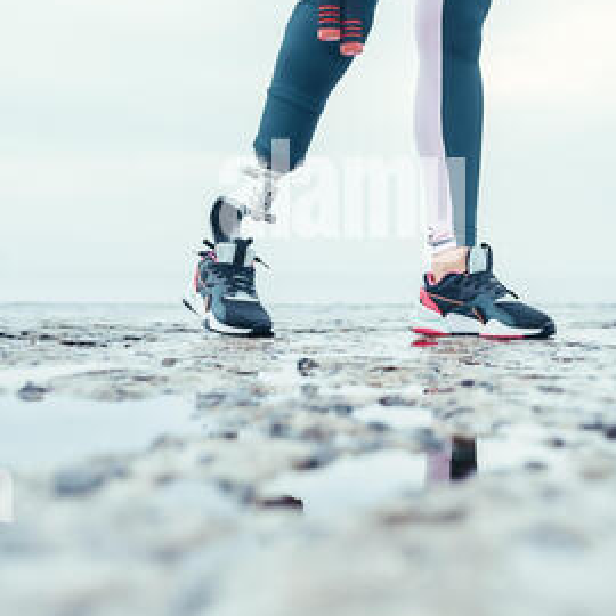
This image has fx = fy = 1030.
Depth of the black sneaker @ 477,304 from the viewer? 1.69 metres.
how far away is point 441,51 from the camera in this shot 1.79 metres.
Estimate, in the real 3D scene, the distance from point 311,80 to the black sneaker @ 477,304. 0.46 metres.
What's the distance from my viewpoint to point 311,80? 1.67 metres.
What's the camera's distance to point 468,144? 1.77 metres.
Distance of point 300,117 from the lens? 1.68 metres.
